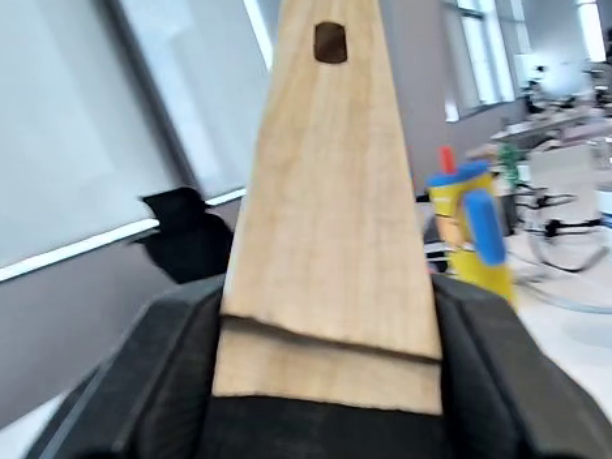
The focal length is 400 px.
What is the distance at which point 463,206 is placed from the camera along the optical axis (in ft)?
1.68

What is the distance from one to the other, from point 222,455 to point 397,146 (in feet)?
0.24

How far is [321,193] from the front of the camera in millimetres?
86

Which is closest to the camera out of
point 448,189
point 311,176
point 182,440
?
point 182,440

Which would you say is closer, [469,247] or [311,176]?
[311,176]

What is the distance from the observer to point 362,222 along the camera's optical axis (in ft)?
0.27

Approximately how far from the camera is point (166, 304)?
0.227 feet

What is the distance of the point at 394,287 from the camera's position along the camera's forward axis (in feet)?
0.24

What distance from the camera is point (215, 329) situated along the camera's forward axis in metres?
0.07

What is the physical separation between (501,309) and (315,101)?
0.06 meters

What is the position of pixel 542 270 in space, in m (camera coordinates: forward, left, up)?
(0.617, -0.374, -0.065)

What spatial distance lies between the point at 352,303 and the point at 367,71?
0.200 ft

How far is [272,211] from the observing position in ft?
0.28

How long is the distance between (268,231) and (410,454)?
0.158ft

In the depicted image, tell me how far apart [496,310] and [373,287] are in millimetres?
21

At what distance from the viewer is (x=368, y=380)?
0.213ft

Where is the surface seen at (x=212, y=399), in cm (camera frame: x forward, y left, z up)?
(6.5, 1.6, -2.9)

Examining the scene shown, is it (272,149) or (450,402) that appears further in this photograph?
(272,149)

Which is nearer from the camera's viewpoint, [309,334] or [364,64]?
[309,334]

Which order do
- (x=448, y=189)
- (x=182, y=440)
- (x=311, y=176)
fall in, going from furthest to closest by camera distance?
(x=448, y=189) → (x=311, y=176) → (x=182, y=440)

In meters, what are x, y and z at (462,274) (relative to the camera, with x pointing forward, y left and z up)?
(0.547, -0.220, -0.063)

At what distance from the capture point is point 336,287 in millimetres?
74
